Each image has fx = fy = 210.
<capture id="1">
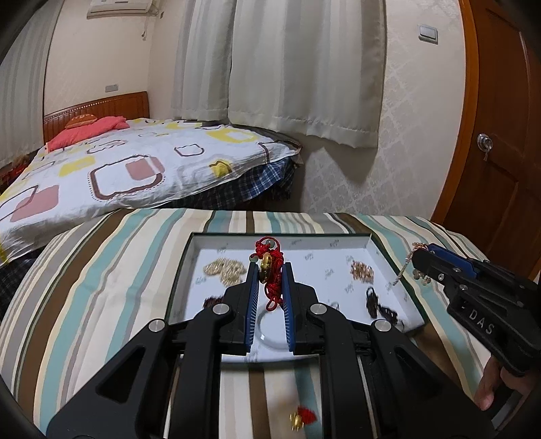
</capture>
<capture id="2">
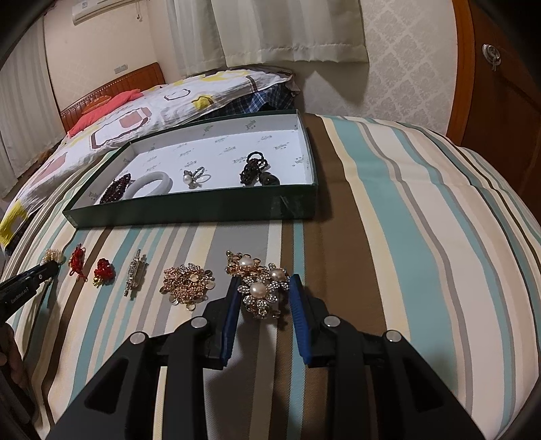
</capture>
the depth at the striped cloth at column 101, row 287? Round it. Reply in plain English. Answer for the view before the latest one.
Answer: The striped cloth at column 101, row 287 sits about 0.23 m away.
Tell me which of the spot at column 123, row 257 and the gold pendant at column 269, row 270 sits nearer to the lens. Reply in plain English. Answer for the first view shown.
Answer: The nearer one is the gold pendant at column 269, row 270.
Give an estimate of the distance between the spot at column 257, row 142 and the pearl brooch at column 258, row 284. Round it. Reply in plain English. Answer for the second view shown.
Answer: I get 0.23 m.
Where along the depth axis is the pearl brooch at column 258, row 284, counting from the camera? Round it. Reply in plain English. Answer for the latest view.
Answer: 0.11 m, roughly.
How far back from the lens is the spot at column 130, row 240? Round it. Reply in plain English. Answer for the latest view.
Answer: Roughly 0.18 m.
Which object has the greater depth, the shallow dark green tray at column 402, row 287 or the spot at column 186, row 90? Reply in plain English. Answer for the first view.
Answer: Probably the spot at column 186, row 90.
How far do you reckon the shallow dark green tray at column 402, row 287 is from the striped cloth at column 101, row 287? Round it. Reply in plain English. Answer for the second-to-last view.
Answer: I get 0.47 m.
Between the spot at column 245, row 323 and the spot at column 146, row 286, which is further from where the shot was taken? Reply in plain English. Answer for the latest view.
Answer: Probably the spot at column 146, row 286.
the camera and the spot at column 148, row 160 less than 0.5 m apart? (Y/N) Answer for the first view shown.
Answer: N.
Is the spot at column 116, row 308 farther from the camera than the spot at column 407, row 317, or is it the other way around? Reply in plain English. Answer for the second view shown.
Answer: That's the spot at column 116, row 308.
